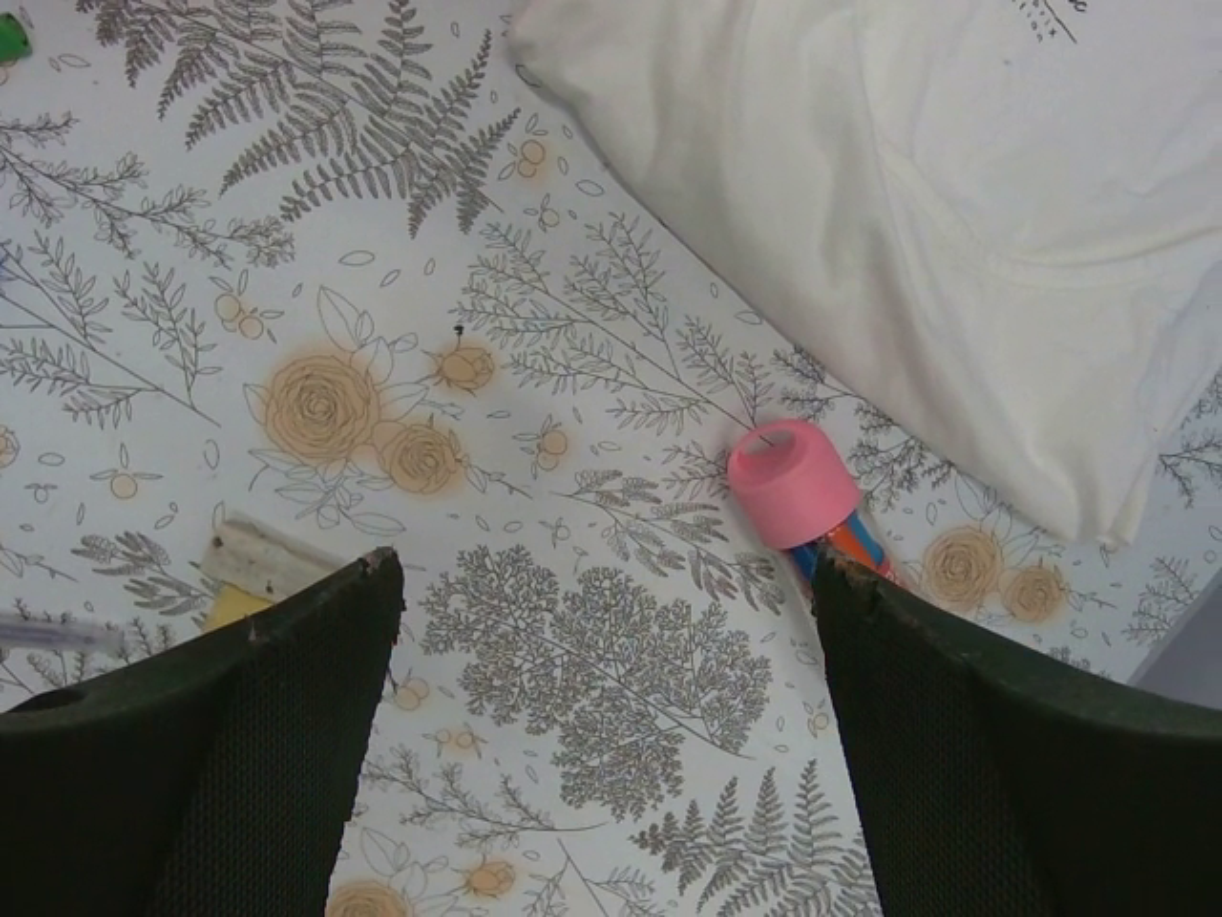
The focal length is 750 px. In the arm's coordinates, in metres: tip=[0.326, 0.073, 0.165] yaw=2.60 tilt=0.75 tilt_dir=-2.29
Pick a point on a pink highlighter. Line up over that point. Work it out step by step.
Pink highlighter: at (791, 482)
Going straight down, the gripper lands at: (547, 464)
Gap right in the image ≈ 0.085 m
Gap up in the image ≈ -0.003 m
Image right, in the arm's axes = (cos(yaw), sin(yaw)) = (cos(2.60), sin(2.60)) = (-0.857, 0.516)
Image up, in the arm's axes = (-sin(yaw), cos(yaw)) = (-0.516, -0.857)
Move = gap right × image right + gap up × image up = 0.085 × (-0.857, 0.516) + (-0.003) × (-0.516, -0.857) = (-0.071, 0.046) m
Target = tip + move = (0.326, 0.073) + (-0.071, 0.046) = (0.255, 0.119) m
Length of the move = √((-0.071)² + 0.046²) = 0.085 m
Already lined up (within 0.02 m)? 0.085 ≥ 0.02, so no
